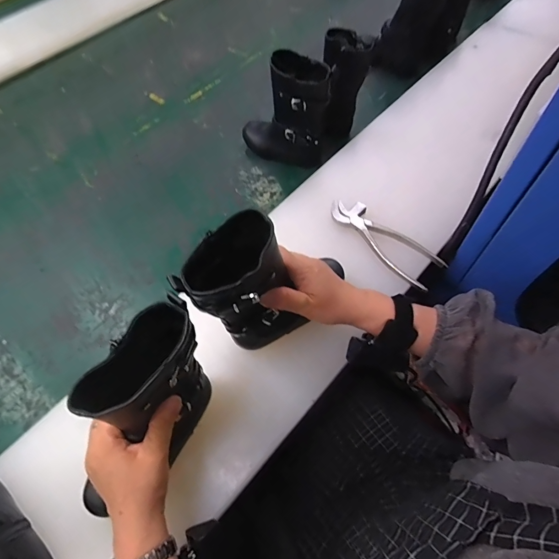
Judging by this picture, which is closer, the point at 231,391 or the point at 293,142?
the point at 231,391

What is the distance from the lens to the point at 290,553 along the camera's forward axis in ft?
1.55

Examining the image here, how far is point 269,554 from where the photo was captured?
47.1 cm

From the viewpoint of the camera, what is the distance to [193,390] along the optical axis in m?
0.37

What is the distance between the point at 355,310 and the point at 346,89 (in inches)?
18.13

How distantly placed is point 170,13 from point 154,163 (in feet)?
2.27

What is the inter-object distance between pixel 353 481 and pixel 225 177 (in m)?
0.58

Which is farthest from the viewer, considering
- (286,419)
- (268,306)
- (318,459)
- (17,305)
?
(17,305)

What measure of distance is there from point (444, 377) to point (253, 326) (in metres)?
0.22

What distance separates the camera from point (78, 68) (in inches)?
37.98

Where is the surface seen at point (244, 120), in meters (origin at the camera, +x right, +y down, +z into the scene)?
(-0.078, -0.350, 0.788)

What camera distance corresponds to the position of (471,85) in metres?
0.83

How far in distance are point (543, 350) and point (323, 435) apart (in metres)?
0.31

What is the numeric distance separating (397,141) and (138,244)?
617 millimetres

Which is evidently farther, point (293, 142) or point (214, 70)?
point (214, 70)

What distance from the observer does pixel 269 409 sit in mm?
428

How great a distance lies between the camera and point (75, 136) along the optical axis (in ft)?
2.64

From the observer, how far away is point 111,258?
0.61 meters

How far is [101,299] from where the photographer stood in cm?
57.4

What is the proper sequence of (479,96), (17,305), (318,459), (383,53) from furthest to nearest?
1. (383,53)
2. (479,96)
3. (17,305)
4. (318,459)

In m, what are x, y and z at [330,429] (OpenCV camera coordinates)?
(0.076, 0.224, 0.528)

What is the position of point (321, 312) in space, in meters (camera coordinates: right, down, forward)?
(0.045, 0.037, 0.389)

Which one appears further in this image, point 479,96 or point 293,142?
point 479,96
